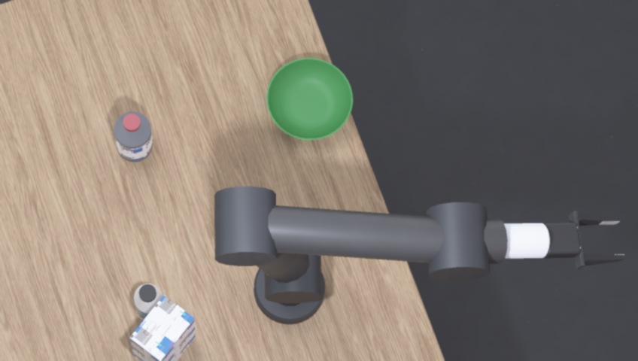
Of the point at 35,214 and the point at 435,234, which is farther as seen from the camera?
the point at 35,214

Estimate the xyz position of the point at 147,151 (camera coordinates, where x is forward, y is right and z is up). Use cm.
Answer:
(358.0, -31.2, 5.2)

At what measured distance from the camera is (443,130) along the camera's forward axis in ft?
15.096

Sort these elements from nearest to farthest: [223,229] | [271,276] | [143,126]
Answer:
[223,229] < [271,276] < [143,126]

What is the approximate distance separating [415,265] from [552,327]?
13.43 inches

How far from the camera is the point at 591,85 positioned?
4.651m

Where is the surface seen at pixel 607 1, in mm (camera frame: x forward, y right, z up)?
(4711, 688, 428)

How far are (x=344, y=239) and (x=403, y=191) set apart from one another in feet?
4.825

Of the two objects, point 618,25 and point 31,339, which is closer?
point 31,339

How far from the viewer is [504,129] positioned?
4.610m

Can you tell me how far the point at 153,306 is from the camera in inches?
135.28

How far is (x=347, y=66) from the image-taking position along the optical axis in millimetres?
4632

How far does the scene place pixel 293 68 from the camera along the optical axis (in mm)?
3645

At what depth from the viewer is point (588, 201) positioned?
4573 millimetres

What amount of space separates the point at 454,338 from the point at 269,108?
1.065 meters

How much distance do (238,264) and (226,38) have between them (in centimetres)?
68.5

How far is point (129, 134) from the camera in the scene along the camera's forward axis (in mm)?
3497
